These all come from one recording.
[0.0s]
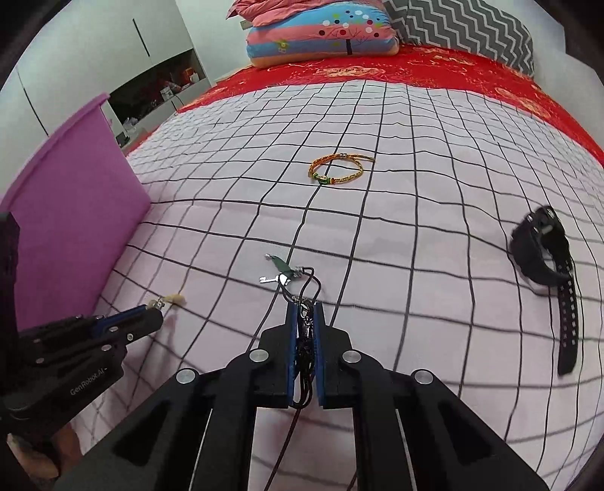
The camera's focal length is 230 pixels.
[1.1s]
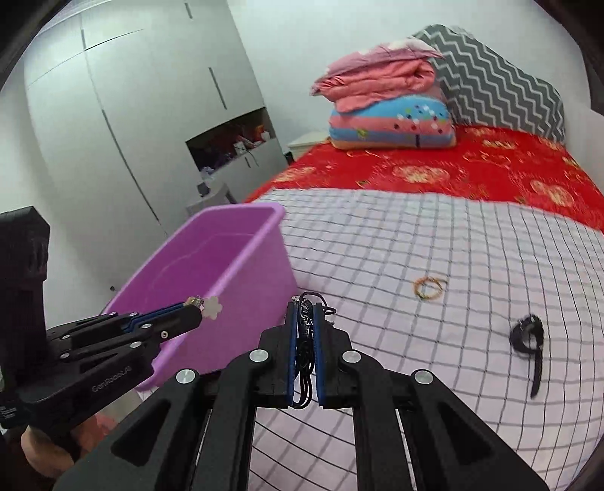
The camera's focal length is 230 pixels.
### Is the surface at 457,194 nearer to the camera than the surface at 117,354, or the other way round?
The surface at 117,354.

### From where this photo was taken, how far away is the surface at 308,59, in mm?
~1491 mm.

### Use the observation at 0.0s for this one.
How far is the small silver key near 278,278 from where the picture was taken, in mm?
~175 mm.

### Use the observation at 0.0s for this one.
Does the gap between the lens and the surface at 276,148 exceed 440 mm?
No.

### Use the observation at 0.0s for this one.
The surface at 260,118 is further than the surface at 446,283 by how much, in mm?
~227 mm.

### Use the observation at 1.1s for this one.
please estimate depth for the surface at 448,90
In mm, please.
~1003 mm.

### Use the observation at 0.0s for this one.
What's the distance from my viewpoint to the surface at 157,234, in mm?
~238 mm.

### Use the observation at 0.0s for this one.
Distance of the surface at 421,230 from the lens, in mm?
~170 mm.

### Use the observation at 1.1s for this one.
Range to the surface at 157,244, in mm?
~1515 mm.

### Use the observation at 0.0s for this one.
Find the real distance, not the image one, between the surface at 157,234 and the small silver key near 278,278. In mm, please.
~175 mm.

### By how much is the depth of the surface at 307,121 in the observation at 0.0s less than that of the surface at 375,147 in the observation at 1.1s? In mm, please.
713 mm.

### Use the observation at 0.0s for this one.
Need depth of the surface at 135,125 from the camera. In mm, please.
~1222 mm.

